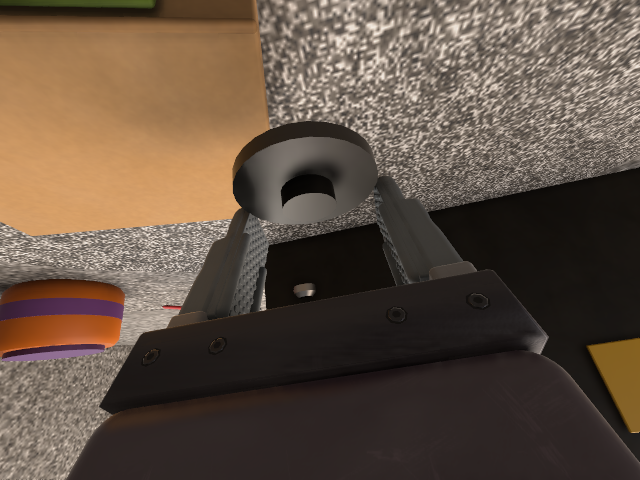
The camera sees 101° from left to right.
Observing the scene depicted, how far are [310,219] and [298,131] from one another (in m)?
0.048

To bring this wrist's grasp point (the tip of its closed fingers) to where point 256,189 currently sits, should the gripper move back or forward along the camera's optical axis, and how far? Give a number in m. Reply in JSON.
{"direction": "back", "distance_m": 0.029}

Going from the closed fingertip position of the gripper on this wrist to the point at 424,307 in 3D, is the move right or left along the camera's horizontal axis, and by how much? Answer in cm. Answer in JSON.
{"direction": "right", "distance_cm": 2.5}

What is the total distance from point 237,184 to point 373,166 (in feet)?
0.202

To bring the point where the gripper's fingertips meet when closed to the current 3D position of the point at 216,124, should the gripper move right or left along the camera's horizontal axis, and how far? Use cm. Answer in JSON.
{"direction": "left", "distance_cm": 6.0}

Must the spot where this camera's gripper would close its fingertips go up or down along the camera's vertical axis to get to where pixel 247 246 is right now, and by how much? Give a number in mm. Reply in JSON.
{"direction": "down", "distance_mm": 18}

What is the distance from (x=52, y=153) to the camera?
16.0cm

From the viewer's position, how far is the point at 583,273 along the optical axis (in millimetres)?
517

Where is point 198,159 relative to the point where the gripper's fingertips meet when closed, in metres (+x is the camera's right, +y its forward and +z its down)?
(-0.081, 0.029, -0.040)

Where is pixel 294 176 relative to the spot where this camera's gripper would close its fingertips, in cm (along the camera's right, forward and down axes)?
(-1.0, -3.4, -1.3)

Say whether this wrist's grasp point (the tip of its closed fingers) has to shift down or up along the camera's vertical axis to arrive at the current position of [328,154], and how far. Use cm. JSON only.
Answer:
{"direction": "up", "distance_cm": 2.0}

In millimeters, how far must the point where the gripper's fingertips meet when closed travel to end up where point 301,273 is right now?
475

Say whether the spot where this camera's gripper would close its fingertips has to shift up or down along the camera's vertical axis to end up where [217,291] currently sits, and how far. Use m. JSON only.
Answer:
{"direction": "down", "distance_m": 0.034}

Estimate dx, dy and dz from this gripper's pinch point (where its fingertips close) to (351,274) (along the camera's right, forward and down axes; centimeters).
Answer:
(7.2, 44.3, 9.2)

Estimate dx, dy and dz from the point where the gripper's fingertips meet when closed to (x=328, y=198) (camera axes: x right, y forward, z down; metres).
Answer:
(0.006, -0.032, -0.004)

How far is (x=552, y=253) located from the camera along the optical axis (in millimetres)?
539

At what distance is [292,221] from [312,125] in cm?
6.6

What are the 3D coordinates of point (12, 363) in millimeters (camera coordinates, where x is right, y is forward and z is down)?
(-1518, 1313, 609)

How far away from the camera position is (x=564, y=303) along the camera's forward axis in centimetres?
50.4

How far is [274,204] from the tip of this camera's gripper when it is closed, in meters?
0.027
